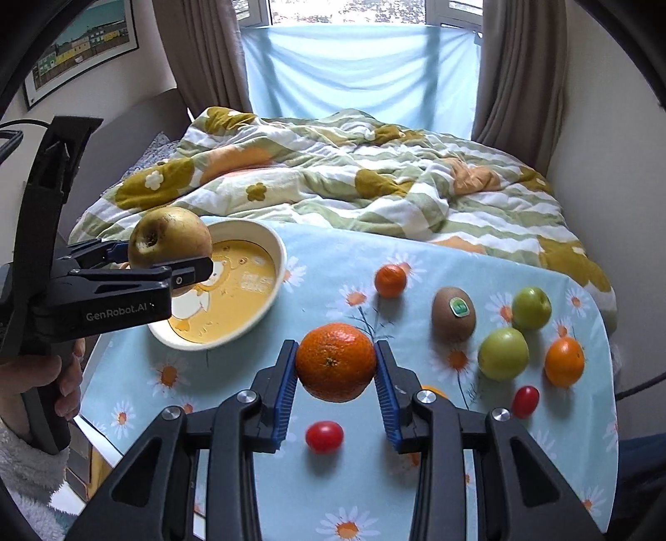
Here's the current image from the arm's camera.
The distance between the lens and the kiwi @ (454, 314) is 23.2 cm.
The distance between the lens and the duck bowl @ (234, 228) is 34.5 cm.
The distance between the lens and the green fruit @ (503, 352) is 19.4 cm.
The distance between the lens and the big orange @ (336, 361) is 10.1 cm.
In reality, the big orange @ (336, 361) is 3.5 cm wide.
